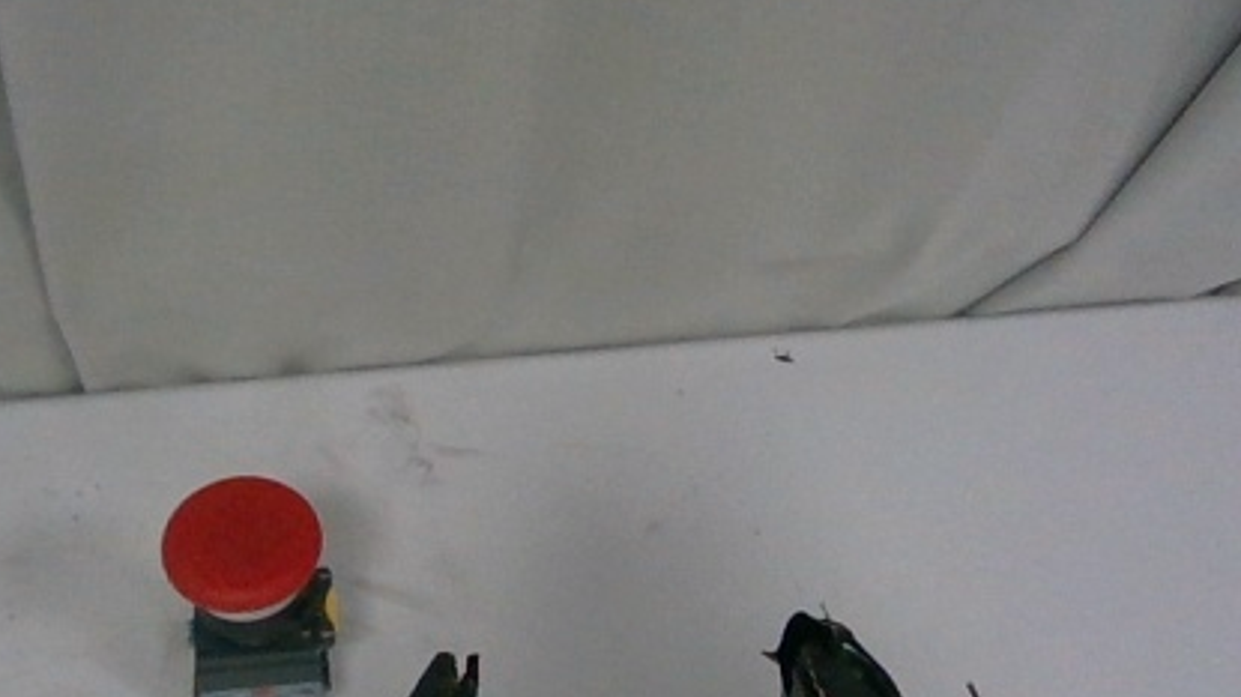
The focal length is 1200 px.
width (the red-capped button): 3.8 centimetres
